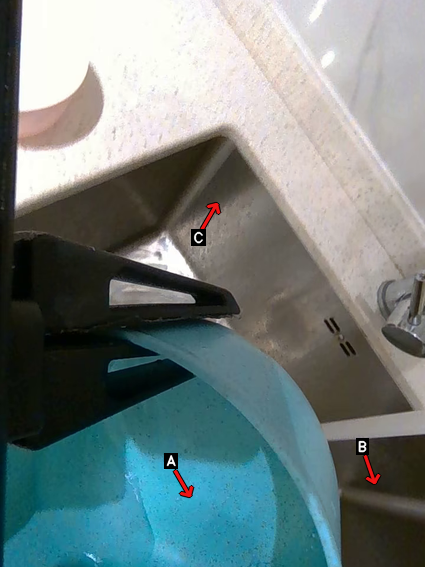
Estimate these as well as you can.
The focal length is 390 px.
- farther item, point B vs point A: point B
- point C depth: 456 millimeters
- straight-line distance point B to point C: 411 millimeters
